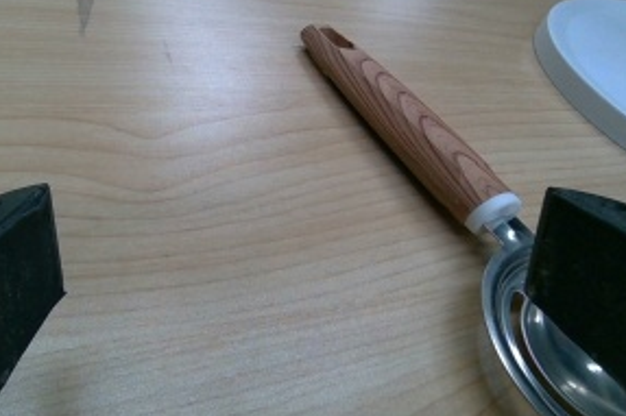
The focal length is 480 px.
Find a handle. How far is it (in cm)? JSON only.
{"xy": [454, 173], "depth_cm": 15.8}
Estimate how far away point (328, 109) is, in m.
0.197
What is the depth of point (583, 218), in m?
0.078
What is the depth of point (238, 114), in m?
0.185
